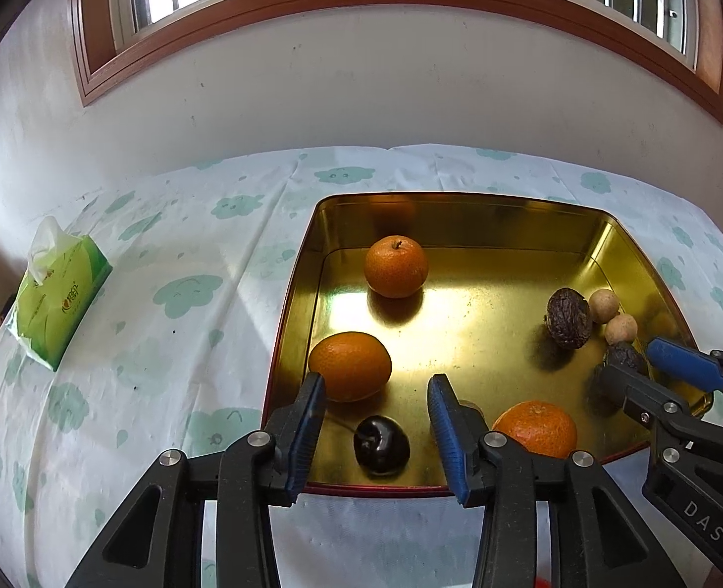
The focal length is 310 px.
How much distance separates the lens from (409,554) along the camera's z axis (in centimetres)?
9.9

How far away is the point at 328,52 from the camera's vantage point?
14.80 inches

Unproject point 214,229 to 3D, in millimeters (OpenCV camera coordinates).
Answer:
(-148, -65, 277)

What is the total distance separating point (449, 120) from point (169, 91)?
0.542 metres

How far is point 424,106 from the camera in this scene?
43.0 centimetres

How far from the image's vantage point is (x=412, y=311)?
19.2 cm

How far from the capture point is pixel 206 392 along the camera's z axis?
161 millimetres

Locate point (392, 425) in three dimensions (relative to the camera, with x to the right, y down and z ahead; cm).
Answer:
(1.4, 5.9, 12.7)

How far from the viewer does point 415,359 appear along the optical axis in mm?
169

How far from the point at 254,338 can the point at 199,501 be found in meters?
0.128

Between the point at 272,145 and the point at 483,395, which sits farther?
the point at 272,145

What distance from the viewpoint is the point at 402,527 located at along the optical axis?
0.108 meters

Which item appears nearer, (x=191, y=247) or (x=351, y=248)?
(x=351, y=248)

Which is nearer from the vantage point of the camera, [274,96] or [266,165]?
[266,165]

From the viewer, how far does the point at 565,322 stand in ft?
0.479

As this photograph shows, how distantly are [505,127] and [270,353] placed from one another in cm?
51.4

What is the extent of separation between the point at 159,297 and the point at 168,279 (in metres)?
0.022

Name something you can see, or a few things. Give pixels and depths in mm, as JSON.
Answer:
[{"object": "shiny gold metal tray", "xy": [468, 216], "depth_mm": 206}, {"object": "glossy dark round cherry", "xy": [380, 444], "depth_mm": 120}]
